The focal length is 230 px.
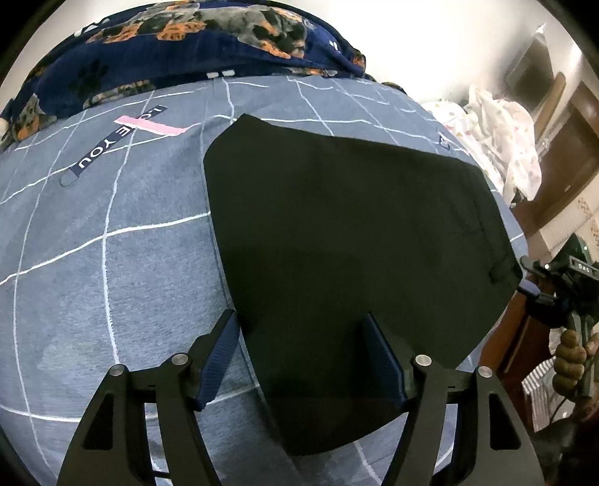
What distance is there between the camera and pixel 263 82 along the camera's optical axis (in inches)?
11.81

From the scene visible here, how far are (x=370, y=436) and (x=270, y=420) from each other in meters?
0.07

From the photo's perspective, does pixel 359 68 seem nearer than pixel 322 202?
No

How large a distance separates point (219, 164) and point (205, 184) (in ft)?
0.07

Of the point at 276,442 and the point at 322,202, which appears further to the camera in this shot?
the point at 322,202

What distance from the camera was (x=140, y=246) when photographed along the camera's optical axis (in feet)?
0.45

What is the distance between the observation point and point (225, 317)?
101mm

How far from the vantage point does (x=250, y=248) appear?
141mm

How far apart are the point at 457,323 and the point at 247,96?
1.180 feet

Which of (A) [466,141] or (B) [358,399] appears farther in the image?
(A) [466,141]

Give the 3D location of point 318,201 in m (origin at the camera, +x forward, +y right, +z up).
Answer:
(0.155, 0.012, 0.035)

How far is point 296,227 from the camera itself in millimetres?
145

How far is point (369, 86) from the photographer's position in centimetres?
45.3

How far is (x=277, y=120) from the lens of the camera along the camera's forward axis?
0.25 metres

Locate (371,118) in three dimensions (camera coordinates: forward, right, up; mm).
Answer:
(334, 122, 231)

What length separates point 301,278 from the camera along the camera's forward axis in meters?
0.13

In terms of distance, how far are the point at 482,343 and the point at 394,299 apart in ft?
0.50

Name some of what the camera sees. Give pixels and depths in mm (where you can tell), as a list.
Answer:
- dark blue dog-print blanket (179, 49)
- black pants (348, 239): 146 mm
- blue checked bed cover (93, 262)
- white spotted cloth (502, 138)
